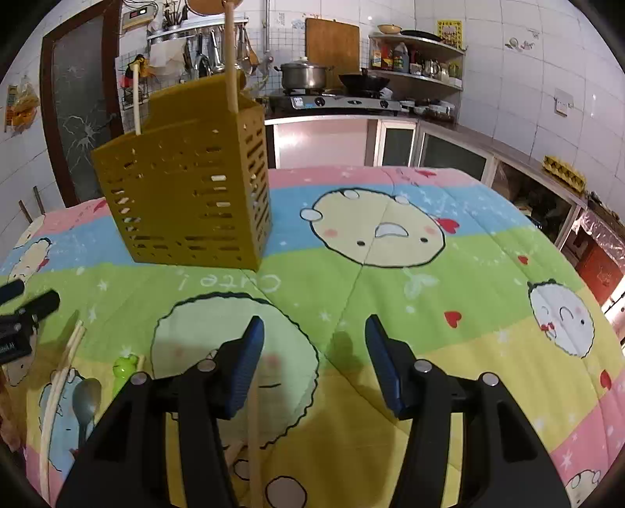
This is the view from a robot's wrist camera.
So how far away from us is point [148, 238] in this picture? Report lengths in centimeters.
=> The distance from the camera to point [148, 238] is 19.1 centimeters.
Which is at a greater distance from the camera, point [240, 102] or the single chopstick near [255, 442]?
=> Between point [240, 102] and the single chopstick near [255, 442], the one lying at greater depth is point [240, 102].
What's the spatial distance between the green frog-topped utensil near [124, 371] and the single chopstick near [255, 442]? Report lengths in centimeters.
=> The single chopstick near [255, 442] lies at a distance from the green frog-topped utensil near [124, 371] of about 10.0 centimeters.
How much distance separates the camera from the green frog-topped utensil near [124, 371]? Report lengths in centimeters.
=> From the lens, the green frog-topped utensil near [124, 371] is about 11.1 centimeters away.
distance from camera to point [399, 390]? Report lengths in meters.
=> The depth of point [399, 390] is 0.069 meters.
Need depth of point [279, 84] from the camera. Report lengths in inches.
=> Point [279, 84] has a depth from the camera of 49.2 inches.
